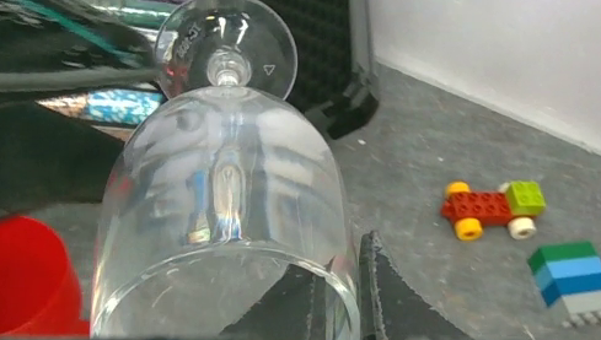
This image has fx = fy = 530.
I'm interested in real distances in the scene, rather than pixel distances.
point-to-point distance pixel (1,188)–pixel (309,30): 37.8 cm
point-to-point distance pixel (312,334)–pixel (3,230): 33.3 cm
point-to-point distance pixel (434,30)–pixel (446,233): 28.7 cm
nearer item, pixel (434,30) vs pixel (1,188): pixel (1,188)
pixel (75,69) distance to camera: 14.4 cm
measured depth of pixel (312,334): 7.9 cm
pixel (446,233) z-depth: 56.8 cm
